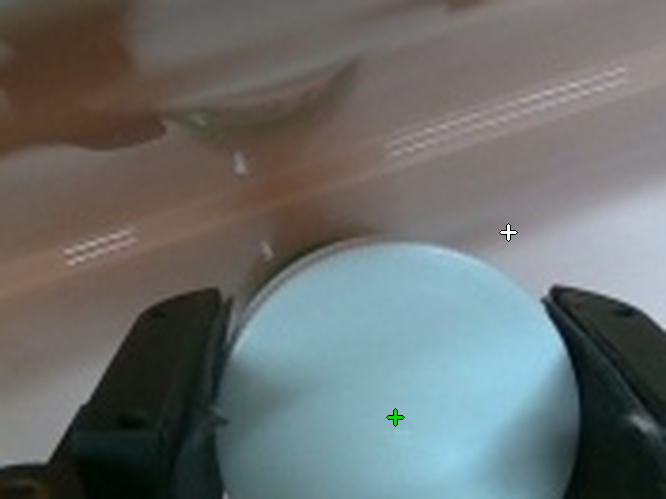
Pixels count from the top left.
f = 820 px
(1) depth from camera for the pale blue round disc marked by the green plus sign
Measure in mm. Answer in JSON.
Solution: {"answer_mm": 86}
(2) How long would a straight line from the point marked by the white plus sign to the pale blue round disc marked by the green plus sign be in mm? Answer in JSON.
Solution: {"answer_mm": 71}
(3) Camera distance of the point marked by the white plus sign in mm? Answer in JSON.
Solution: {"answer_mm": 150}
